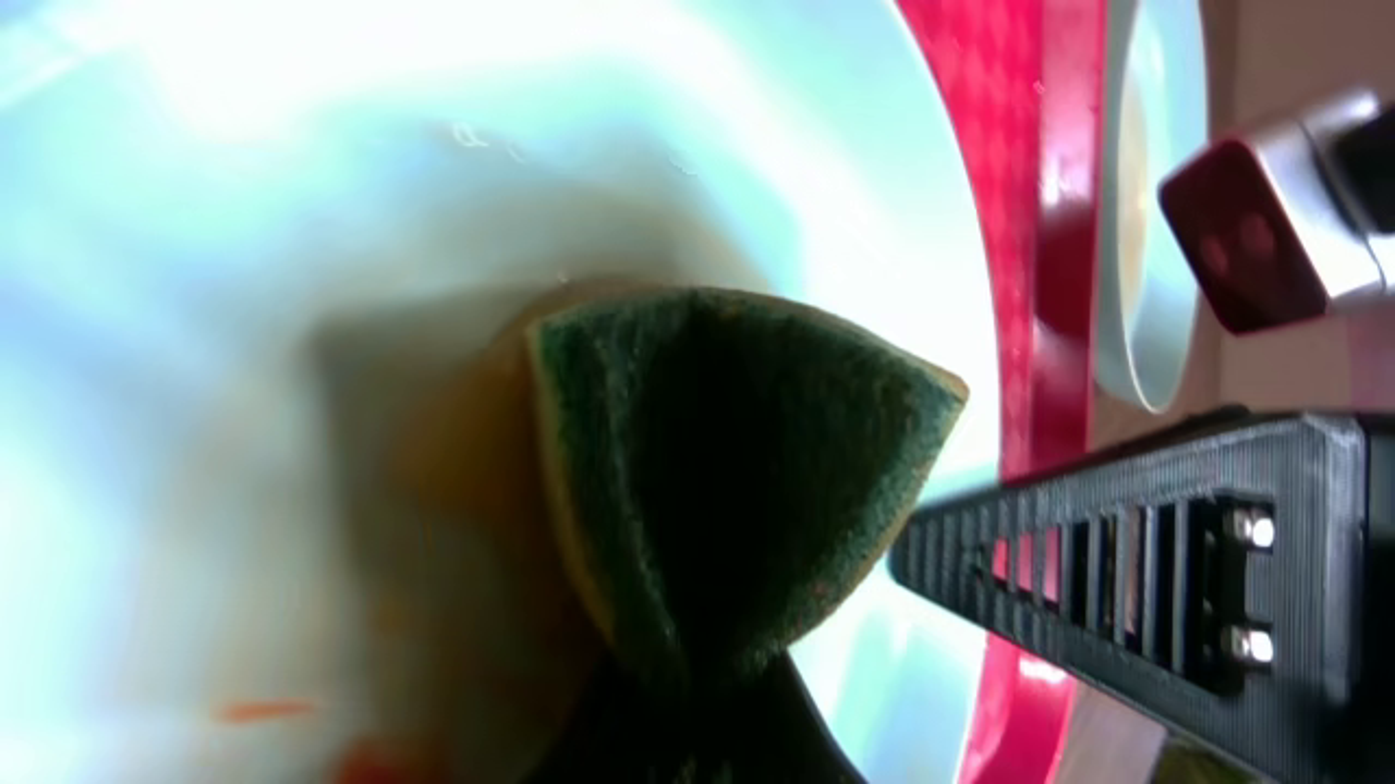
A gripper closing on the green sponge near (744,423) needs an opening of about 4 centimeters.
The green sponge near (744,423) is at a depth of 8 centimeters.
